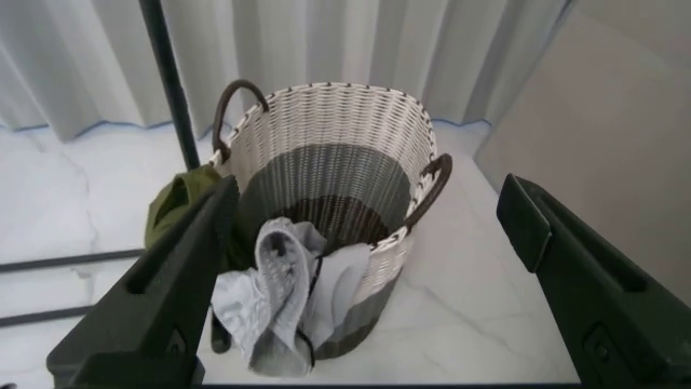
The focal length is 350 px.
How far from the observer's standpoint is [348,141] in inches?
30.88

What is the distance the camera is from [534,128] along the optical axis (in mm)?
1056

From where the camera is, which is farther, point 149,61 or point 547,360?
point 149,61

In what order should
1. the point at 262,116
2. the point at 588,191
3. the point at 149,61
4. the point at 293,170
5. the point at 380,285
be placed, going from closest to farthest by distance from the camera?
the point at 380,285 → the point at 262,116 → the point at 293,170 → the point at 588,191 → the point at 149,61

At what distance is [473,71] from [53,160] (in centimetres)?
141.6

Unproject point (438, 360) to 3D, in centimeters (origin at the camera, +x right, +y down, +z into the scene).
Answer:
(21.9, 37.6, 79.9)

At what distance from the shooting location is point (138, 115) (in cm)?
118.7

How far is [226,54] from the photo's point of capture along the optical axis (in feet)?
3.47

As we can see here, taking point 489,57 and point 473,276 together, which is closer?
point 473,276

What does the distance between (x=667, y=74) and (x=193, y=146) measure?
37.53 inches

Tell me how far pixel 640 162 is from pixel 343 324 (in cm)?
75.1

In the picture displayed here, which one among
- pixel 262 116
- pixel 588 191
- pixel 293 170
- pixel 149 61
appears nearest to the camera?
pixel 262 116

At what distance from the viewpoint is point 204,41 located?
1.04 meters

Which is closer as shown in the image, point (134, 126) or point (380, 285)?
point (380, 285)

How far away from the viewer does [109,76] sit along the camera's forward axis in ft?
3.60

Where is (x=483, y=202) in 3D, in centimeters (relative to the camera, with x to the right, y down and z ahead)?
(46.5, 2.1, 116.2)

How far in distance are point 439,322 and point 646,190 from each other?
1.801 ft

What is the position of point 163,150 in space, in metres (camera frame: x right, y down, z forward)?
(-0.604, -0.153, 1.172)

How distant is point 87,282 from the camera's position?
0.84 m

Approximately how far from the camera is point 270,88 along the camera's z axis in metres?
1.20

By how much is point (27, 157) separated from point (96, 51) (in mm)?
405

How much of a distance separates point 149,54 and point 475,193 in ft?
3.73

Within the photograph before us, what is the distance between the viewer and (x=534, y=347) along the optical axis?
84.0cm
